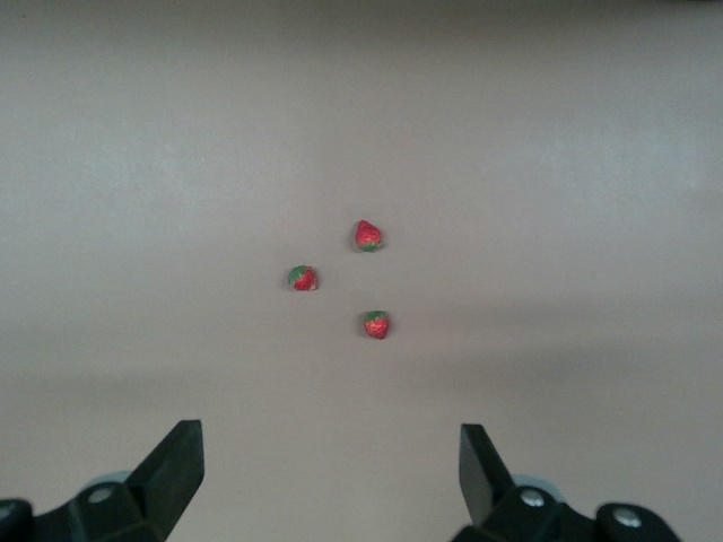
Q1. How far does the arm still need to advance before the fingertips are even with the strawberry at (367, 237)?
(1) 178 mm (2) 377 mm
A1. (2) 377 mm

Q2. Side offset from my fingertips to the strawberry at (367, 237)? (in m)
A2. right: 0.018 m

